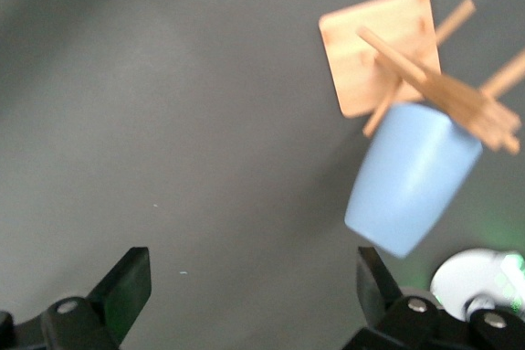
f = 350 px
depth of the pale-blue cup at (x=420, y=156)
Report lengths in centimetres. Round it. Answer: 26
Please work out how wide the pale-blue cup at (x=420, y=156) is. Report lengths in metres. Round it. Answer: 0.07
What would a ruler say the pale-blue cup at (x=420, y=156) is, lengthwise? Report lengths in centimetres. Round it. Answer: 11
